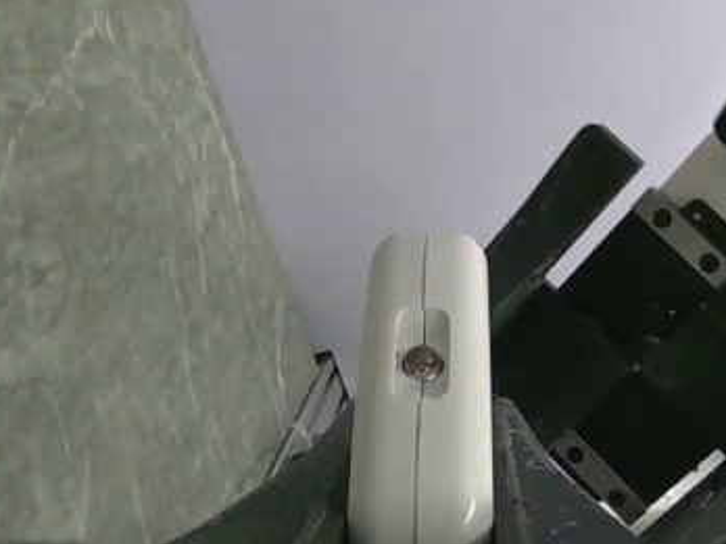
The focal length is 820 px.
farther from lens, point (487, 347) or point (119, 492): point (119, 492)
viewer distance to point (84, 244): 461 millimeters
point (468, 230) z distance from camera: 801 millimeters
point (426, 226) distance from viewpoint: 803 millimeters
